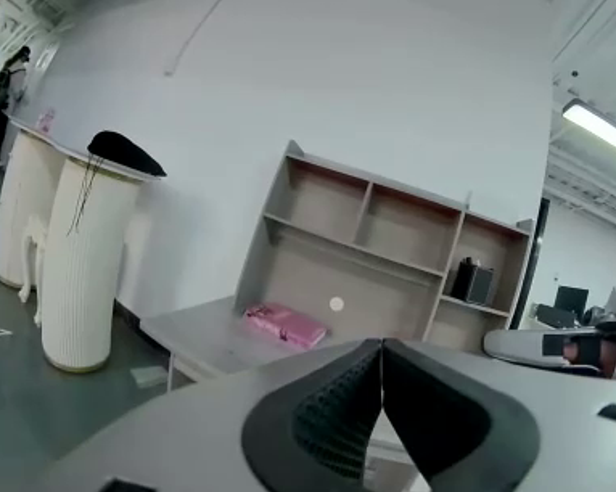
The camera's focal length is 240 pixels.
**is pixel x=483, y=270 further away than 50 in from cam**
no

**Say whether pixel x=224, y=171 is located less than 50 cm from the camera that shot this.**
no

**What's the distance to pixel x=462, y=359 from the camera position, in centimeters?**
8 cm

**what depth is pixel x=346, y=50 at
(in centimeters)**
88 cm

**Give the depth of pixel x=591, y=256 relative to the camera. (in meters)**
2.20 m

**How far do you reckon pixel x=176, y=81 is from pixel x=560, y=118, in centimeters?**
312 cm

